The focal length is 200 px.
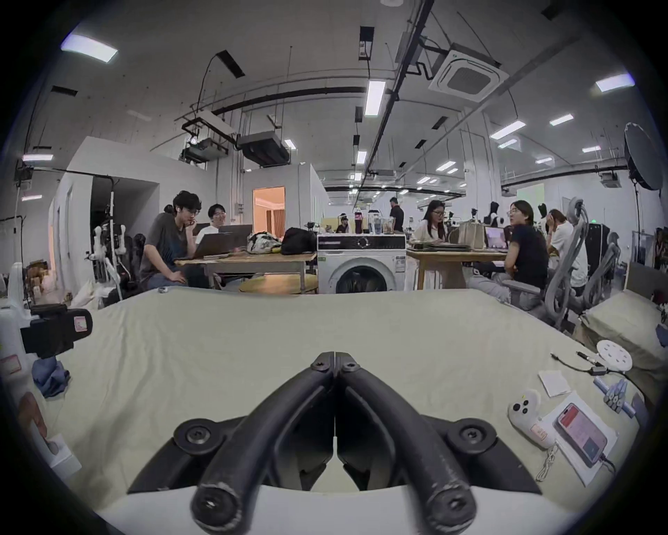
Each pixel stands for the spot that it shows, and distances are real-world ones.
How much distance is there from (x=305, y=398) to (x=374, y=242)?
3.981 ft

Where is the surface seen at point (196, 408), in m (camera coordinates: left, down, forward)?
(0.251, 0.257, 0.241)

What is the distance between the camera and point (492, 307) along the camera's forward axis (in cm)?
66.2

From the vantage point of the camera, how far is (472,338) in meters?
0.46

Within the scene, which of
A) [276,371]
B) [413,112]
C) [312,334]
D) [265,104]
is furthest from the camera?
[413,112]

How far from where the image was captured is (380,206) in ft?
25.47

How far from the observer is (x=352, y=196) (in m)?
7.75

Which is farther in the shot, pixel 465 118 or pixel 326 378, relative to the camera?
pixel 465 118

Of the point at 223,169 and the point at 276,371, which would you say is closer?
the point at 276,371

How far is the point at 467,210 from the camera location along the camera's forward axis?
522.7 centimetres

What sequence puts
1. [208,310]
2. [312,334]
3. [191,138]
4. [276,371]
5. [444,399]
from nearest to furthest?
[444,399], [276,371], [312,334], [208,310], [191,138]

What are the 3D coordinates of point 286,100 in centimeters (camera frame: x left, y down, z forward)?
(140.8, -500.7, 441.8)

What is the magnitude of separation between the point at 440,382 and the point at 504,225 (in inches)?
156.50

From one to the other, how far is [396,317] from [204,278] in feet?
4.75

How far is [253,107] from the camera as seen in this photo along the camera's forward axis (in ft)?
14.72

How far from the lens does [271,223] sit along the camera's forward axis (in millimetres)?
6670

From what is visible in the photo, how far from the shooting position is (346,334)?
1.856 ft

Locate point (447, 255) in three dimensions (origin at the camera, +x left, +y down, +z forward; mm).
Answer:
(-760, -84, 1180)

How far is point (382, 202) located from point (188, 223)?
7.57m

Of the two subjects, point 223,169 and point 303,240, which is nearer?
point 303,240

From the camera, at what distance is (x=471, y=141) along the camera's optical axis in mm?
4426

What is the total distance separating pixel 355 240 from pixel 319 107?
622.5cm

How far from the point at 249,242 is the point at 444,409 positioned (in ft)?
4.45
